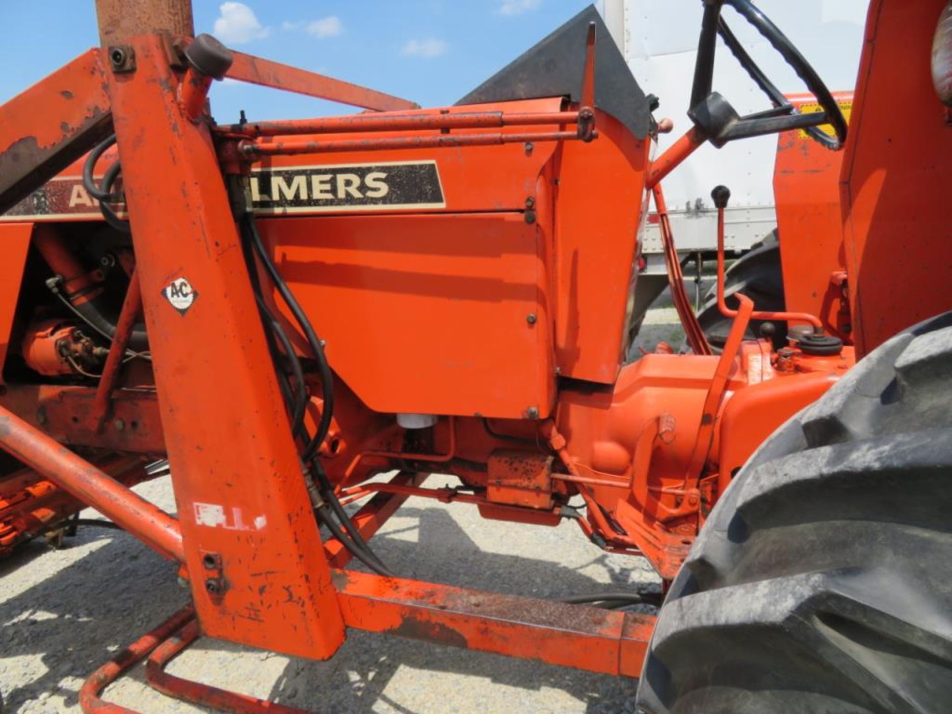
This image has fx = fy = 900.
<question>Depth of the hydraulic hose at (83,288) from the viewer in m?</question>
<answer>It's roughly 1.83 m from the lens.</answer>
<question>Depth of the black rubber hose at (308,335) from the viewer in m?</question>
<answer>It's roughly 1.50 m from the lens.</answer>
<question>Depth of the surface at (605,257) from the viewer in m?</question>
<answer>It's roughly 1.55 m from the lens.</answer>
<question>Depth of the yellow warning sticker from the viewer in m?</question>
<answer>It's roughly 2.72 m from the lens.</answer>
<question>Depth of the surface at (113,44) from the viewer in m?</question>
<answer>It's roughly 1.34 m from the lens.</answer>
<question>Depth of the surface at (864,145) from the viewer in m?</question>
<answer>It's roughly 1.25 m from the lens.</answer>
